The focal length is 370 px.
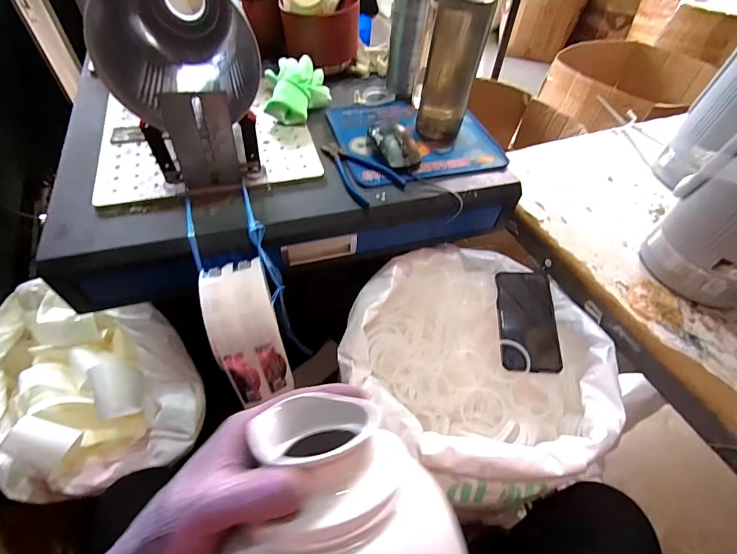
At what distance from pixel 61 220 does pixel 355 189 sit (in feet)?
1.19

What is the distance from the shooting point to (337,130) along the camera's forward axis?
614 mm

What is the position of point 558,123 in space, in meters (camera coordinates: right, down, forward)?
(0.634, -0.510, 1.242)

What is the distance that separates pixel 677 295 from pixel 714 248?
93 mm

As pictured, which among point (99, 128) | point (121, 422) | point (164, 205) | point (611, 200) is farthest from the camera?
point (611, 200)

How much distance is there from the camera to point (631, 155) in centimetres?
78.2

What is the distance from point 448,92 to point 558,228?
28.4cm

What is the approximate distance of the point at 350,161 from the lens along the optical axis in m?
0.56

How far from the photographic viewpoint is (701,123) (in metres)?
0.66

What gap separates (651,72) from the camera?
5.254 ft

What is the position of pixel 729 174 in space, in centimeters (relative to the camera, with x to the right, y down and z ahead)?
(44.6, -12.6, 46.0)

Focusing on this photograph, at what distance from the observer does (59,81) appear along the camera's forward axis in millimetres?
875

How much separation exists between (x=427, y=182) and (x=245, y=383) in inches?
14.62

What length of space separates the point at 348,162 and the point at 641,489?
81.4cm

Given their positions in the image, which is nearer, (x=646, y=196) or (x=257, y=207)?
(x=257, y=207)

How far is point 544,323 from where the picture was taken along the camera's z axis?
1.857ft

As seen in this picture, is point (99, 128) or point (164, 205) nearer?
point (164, 205)

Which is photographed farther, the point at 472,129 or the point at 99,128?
the point at 472,129

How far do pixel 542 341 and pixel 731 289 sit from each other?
0.26 m

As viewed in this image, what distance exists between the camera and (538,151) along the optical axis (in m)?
0.76

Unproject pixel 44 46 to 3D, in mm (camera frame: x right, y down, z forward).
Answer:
(-697, -495, 801)

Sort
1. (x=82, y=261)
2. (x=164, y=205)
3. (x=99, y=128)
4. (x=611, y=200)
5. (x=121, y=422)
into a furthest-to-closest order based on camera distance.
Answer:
(x=611, y=200) → (x=121, y=422) → (x=99, y=128) → (x=164, y=205) → (x=82, y=261)

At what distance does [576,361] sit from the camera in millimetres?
541
